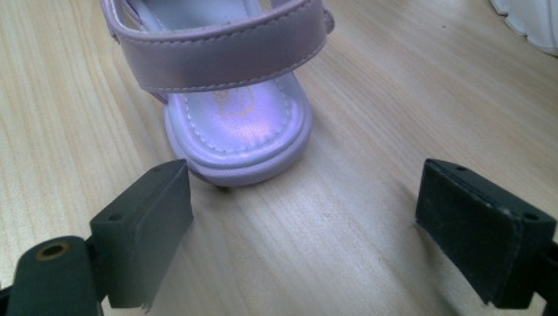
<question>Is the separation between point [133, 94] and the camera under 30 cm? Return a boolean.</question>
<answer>true</answer>
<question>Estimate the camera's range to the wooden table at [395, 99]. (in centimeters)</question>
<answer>12.8 cm</answer>
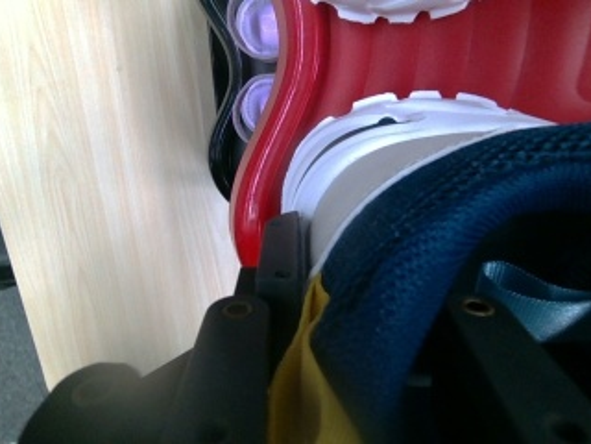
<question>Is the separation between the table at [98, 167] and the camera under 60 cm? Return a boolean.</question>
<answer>true</answer>
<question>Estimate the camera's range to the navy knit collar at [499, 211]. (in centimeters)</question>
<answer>7.4 cm</answer>
